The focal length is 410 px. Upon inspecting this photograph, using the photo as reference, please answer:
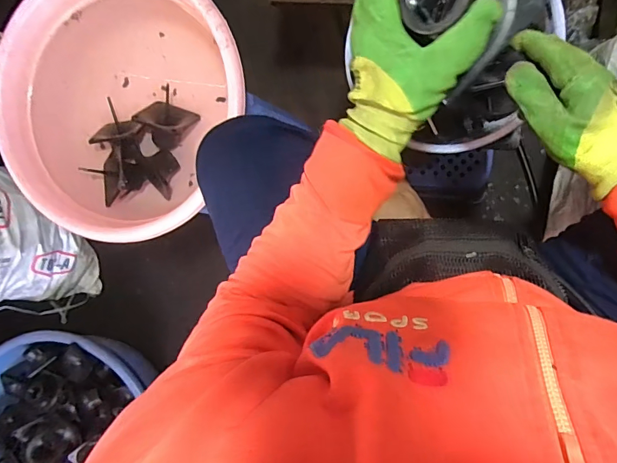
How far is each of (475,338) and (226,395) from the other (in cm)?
13.7

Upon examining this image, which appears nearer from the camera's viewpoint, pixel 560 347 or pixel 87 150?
pixel 560 347

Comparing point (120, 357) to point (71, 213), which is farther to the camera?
point (120, 357)

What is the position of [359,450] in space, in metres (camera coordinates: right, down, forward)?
(0.020, 0.086, 0.157)

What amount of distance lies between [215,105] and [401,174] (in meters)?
0.511

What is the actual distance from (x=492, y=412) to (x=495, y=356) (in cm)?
3.9

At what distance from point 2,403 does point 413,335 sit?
1.561m

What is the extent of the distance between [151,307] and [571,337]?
54.78 inches

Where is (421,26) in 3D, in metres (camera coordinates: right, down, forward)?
(0.078, -0.139, 0.271)

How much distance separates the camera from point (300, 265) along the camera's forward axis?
0.327 meters

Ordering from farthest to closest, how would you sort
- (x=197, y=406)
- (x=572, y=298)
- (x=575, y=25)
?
(x=575, y=25) → (x=572, y=298) → (x=197, y=406)

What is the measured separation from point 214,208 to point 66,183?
376 millimetres

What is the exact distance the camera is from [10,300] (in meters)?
1.233

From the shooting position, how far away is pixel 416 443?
161 mm

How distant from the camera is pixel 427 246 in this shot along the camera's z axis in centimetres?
37.0

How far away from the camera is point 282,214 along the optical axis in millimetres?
351

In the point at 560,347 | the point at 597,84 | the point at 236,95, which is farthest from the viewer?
the point at 236,95

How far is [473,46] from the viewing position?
262 millimetres

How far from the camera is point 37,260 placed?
1199 millimetres

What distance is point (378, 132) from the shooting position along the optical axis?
30.6 centimetres

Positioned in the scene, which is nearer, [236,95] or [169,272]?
[236,95]

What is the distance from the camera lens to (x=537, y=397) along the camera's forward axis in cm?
18.6

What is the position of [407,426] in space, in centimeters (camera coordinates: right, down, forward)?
(4.2, 8.2, 16.6)
